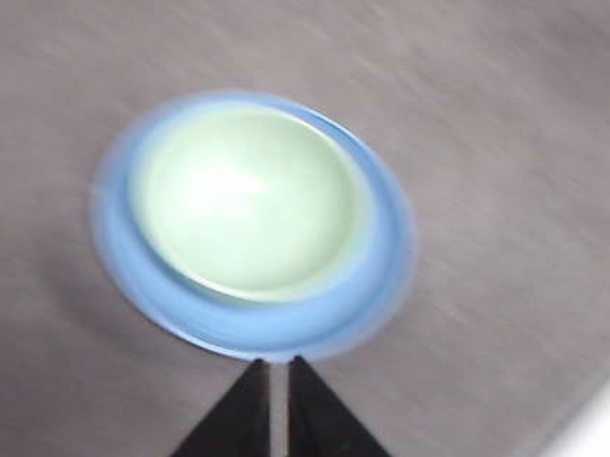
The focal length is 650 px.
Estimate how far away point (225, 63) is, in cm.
52.4
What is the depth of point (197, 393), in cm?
37.5
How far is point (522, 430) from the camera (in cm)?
39.3
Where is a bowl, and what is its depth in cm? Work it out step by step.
Pixel: (252, 203)
Edge pixels: (95, 227), (407, 227)
Apparent size = 407 - 95 = 312 px
Physical size: about 21.0 cm
Distance from the camera = focal length * physical size / apparent size = 650 * 21.0 / 312 = 43.8 cm
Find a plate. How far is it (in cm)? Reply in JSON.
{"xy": [383, 293], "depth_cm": 42.4}
